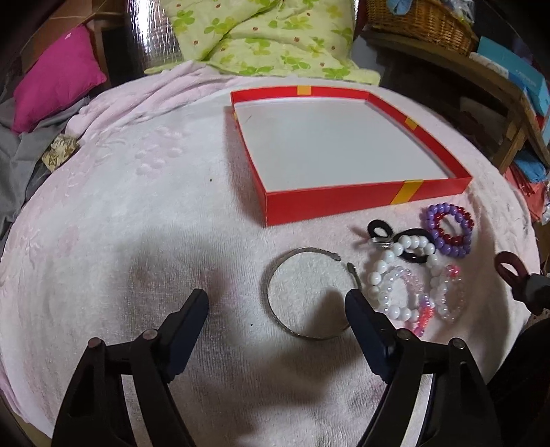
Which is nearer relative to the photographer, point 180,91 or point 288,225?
point 288,225

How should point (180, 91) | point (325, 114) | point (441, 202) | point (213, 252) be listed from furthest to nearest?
point (180, 91) → point (325, 114) → point (441, 202) → point (213, 252)

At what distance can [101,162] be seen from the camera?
0.745ft

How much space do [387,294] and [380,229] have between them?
53 millimetres

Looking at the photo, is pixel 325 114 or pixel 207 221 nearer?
pixel 207 221

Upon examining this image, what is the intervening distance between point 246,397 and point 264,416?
0.052 feet

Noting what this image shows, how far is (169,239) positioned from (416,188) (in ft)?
0.69

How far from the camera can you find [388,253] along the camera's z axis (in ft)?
0.43

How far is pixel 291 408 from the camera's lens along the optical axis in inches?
3.43

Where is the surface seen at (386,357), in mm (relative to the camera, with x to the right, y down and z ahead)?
(42, 46, 62)

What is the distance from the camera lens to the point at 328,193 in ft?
0.45

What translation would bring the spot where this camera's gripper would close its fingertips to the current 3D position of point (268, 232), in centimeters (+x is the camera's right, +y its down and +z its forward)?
(-0.4, -3.7, 2.3)

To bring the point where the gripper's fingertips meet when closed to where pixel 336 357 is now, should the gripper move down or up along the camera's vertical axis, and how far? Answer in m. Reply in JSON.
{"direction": "down", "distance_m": 0.035}

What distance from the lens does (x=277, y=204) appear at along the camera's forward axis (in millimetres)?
135

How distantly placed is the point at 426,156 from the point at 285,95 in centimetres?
24.1

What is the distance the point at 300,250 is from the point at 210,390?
0.351ft

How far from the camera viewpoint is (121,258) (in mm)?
135

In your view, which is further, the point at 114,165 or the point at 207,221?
the point at 114,165

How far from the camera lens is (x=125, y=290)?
0.12 metres

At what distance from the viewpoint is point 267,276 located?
0.13 m

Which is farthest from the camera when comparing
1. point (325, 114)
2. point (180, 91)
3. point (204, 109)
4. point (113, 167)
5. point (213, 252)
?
point (180, 91)

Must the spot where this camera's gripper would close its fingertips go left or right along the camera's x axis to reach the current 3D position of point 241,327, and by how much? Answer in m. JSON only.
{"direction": "left", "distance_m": 0.019}

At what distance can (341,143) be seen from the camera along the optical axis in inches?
8.53

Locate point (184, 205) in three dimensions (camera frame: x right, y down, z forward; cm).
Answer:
(-7.8, -2.7, 17.0)

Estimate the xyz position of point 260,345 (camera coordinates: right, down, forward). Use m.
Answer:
(-0.008, 0.062, 0.109)

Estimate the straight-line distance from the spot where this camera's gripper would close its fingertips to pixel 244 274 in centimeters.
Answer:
2.2

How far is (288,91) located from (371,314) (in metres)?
0.35
